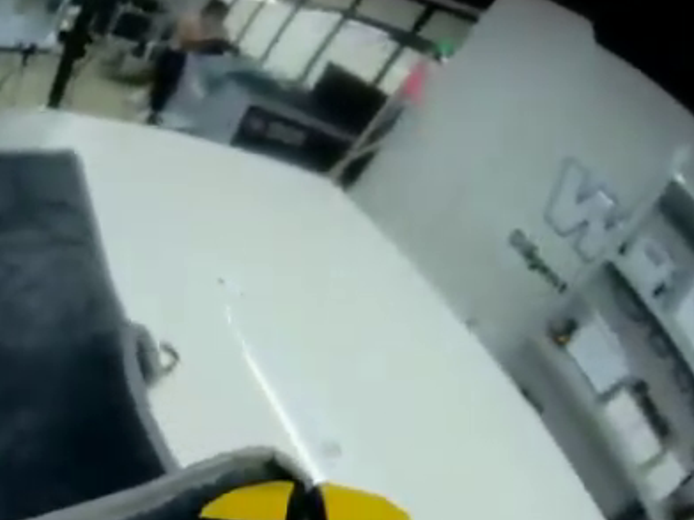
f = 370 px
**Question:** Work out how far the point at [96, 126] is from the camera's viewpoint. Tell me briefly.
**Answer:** I'd estimate 21.1 in.

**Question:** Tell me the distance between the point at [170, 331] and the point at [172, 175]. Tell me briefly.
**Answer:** Straight line: 13.3 in.

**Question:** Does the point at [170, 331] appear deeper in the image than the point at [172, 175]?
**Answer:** no

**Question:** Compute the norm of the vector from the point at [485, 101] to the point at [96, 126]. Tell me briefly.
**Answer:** Somewhere around 98.6 in.

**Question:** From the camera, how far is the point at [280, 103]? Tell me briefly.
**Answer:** Around 83.8 in.

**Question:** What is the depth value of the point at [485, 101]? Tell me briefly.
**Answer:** 93.9 in from the camera.

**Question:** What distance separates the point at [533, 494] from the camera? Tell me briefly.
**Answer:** The camera is 18.1 in from the point at [533, 494].

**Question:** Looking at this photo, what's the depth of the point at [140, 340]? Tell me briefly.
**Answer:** Estimated at 10.6 in.

